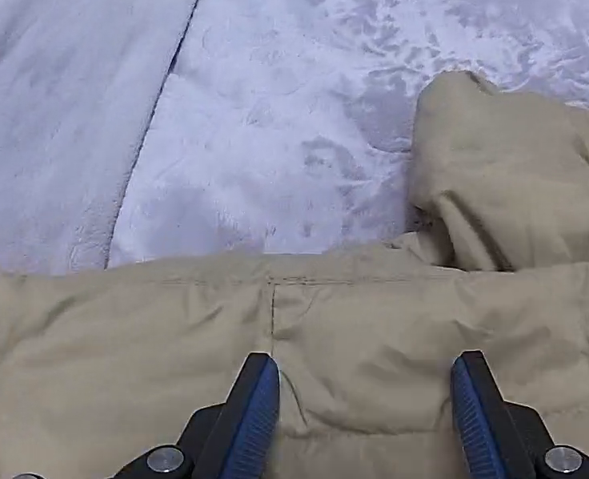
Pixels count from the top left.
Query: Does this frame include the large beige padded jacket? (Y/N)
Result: Y
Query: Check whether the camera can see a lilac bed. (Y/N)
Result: Y
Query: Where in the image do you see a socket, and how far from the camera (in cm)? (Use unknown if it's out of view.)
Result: unknown
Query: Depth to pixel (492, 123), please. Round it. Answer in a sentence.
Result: It's 18 centimetres away.
